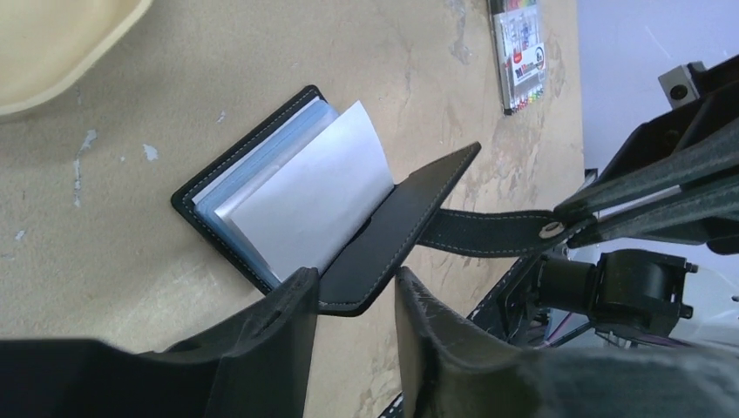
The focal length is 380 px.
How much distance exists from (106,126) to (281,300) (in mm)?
111

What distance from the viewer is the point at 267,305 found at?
100 millimetres

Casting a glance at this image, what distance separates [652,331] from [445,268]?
0.22m

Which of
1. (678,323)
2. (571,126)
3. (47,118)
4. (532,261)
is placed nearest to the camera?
(47,118)

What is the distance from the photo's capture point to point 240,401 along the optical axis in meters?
0.06

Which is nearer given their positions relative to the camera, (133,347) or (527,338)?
(133,347)

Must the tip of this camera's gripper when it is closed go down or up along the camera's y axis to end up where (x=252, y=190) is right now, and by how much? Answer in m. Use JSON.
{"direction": "up", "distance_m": 0.035}

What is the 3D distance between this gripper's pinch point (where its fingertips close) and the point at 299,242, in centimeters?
4.5

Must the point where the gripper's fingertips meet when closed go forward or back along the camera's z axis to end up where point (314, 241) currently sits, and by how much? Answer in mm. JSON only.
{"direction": "forward", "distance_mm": 39}

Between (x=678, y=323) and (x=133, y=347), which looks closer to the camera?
(x=133, y=347)

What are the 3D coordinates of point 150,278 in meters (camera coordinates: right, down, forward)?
(-0.099, 0.029, 0.164)

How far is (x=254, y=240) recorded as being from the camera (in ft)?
0.54

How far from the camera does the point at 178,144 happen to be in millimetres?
169

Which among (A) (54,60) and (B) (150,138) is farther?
(B) (150,138)

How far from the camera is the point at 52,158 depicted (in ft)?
0.45

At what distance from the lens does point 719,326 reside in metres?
0.34

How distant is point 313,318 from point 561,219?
0.298ft

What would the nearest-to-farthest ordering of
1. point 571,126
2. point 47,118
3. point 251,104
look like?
point 47,118
point 251,104
point 571,126

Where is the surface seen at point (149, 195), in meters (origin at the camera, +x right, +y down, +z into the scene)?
(-0.098, -0.008, 0.162)

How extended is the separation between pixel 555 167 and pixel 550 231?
467 mm

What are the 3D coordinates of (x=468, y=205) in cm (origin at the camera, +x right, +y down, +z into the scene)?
(8.9, -0.7, 36.0)

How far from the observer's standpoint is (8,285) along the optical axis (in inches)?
5.17

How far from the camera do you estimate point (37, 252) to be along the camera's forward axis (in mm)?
136

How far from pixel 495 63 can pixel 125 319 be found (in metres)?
0.38

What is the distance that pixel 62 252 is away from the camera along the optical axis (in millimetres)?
141

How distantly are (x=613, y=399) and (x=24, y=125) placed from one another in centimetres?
18.2

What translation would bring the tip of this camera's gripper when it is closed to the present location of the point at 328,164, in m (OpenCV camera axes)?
(-0.016, -0.049, 0.041)
